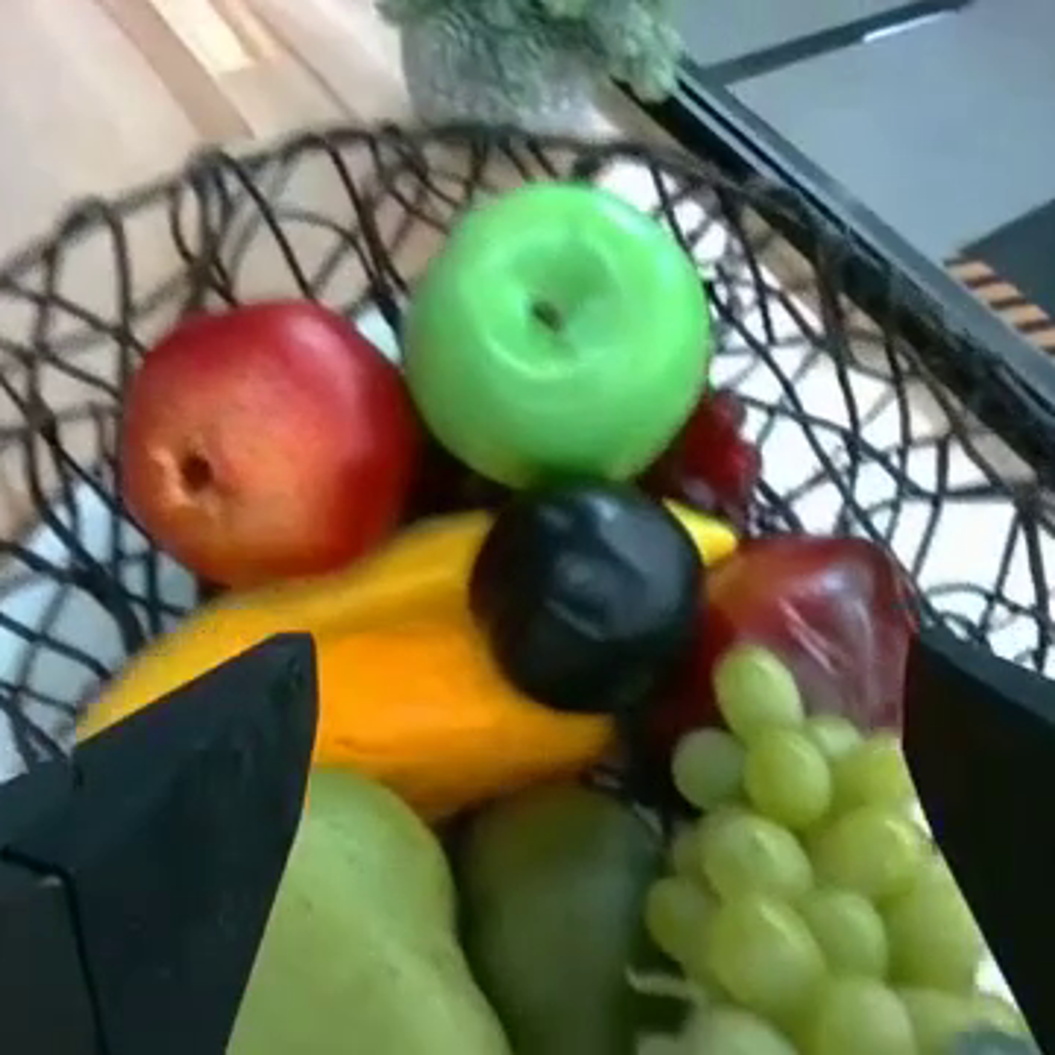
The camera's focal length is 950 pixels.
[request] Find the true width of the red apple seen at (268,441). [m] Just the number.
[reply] 0.074
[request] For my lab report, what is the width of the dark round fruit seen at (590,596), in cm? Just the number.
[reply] 5.4
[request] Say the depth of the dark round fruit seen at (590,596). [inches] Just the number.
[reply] 8.6
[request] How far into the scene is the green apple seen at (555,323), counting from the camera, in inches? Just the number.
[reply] 9.4
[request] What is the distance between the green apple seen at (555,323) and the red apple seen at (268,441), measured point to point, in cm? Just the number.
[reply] 7.6
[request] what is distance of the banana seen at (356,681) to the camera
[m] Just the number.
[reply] 0.240
